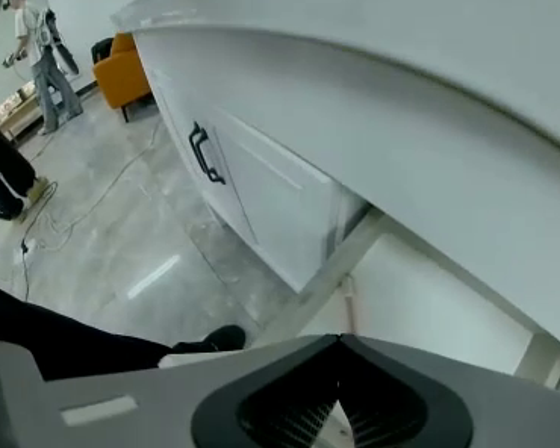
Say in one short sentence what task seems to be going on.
The gripper seems to be opening, closing or reaching into a drawer of a white cabinet.
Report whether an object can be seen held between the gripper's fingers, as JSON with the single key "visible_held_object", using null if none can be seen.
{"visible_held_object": null}
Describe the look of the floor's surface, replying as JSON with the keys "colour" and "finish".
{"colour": "grey", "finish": "glossy, with a mottled, marble-like look"}
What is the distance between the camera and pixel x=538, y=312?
7.6 cm
